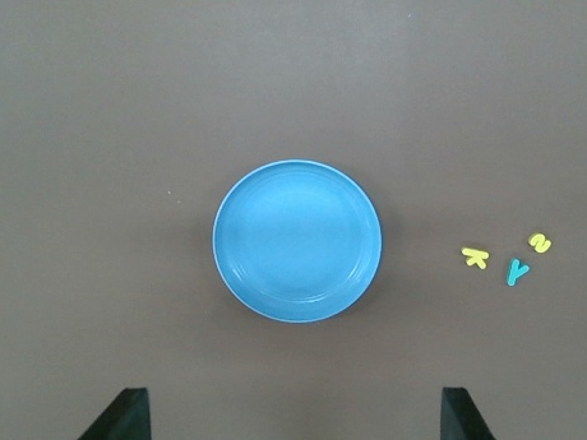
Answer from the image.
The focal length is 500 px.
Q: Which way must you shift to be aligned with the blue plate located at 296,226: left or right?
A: Pretty sure it's left.
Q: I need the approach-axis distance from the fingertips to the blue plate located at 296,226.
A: 438 millimeters along the approach axis.
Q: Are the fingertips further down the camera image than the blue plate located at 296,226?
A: Yes.
